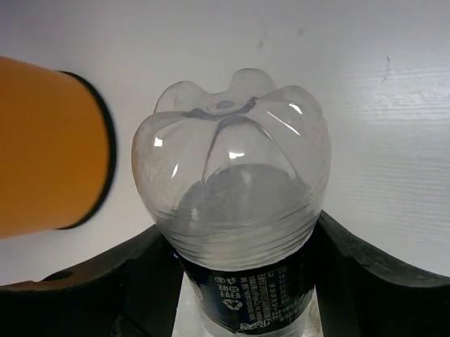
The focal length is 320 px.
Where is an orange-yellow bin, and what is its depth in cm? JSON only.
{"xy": [58, 154], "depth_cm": 35.5}
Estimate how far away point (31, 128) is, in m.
0.327
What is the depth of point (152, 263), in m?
0.095
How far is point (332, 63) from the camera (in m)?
0.324
